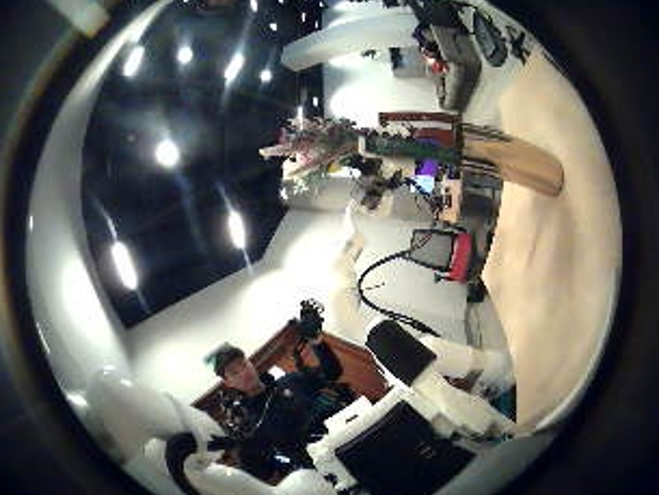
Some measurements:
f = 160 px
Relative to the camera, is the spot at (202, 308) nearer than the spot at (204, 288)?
yep
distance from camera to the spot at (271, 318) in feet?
7.2
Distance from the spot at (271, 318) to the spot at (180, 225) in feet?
6.8
